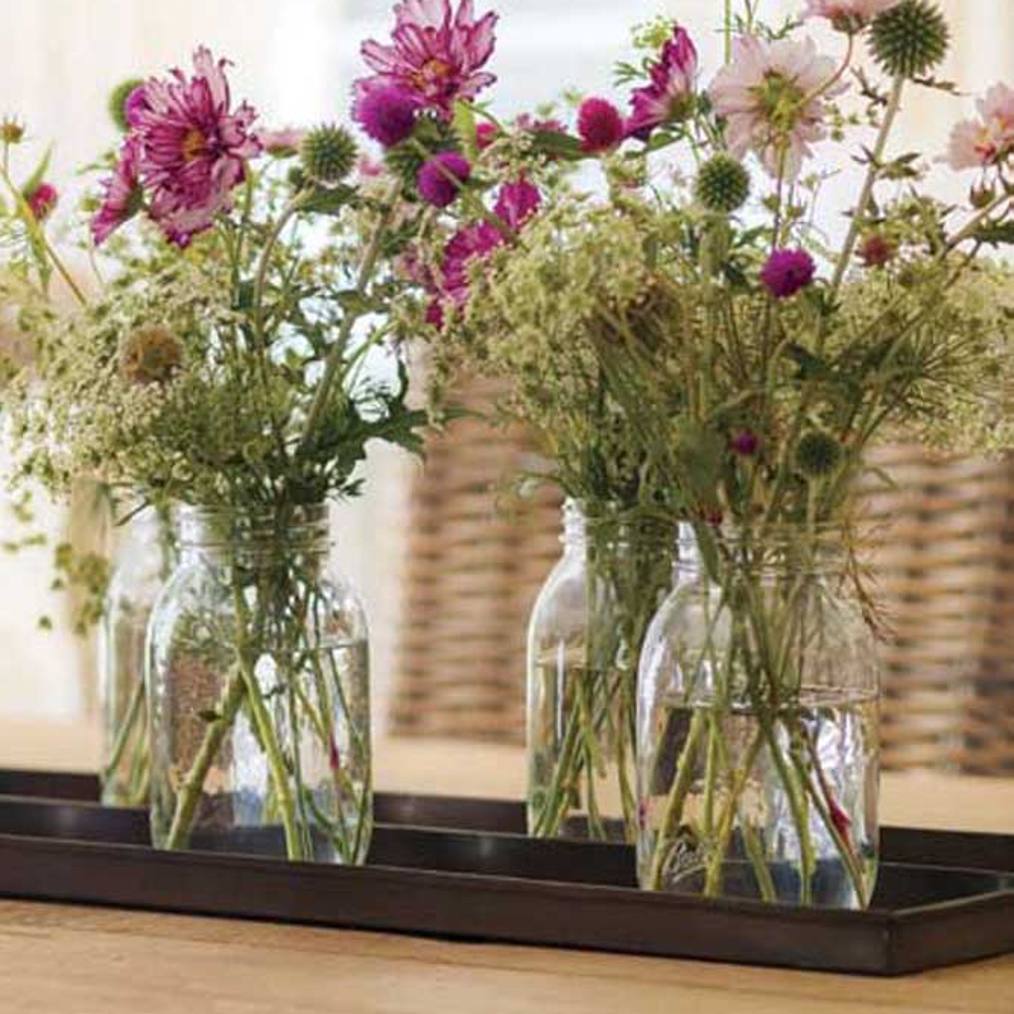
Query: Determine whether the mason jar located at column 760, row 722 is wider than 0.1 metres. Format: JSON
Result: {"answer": false}
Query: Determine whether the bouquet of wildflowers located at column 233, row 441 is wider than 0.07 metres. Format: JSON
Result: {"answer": true}
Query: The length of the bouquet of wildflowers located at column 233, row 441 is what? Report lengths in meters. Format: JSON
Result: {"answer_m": 0.30}
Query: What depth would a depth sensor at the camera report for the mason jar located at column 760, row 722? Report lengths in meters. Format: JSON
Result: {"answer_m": 1.63}
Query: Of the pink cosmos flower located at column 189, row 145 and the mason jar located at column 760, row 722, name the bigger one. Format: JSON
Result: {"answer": "mason jar"}
